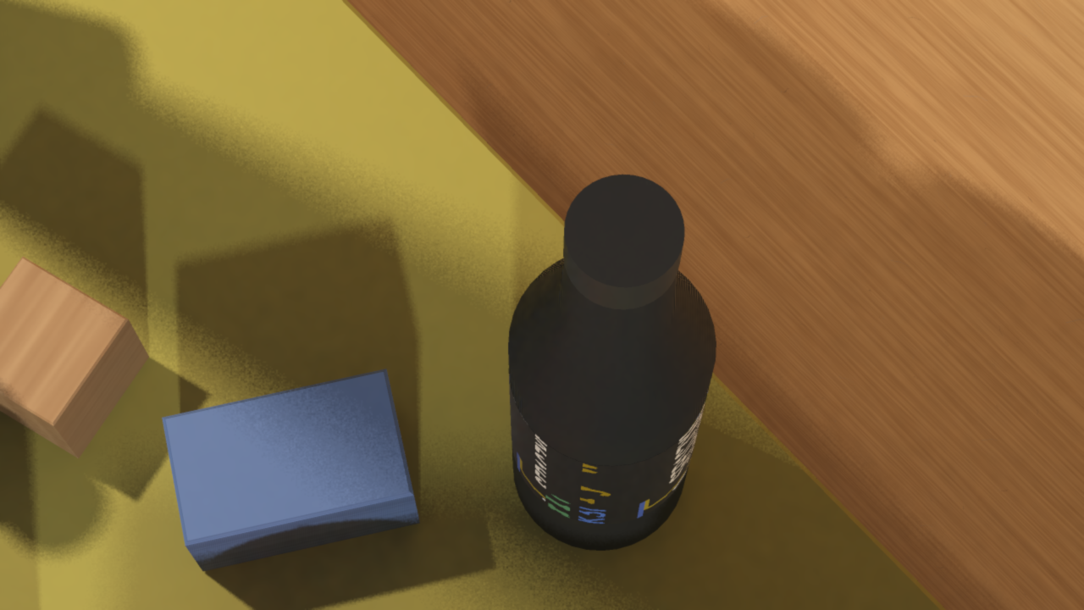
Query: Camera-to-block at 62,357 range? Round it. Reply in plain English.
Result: The camera is 74 cm from the block at 62,357.
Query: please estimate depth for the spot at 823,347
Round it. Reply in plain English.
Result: Somewhere near 114 cm.
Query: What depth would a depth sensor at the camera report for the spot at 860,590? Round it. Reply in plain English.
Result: The spot at 860,590 sits about 75 cm away.
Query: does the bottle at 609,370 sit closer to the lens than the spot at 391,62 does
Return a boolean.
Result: True
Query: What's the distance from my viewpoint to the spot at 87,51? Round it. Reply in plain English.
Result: The depth is 82 cm.
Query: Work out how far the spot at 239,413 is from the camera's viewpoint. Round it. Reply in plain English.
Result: 73 cm.
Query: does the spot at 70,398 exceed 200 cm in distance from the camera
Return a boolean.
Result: False
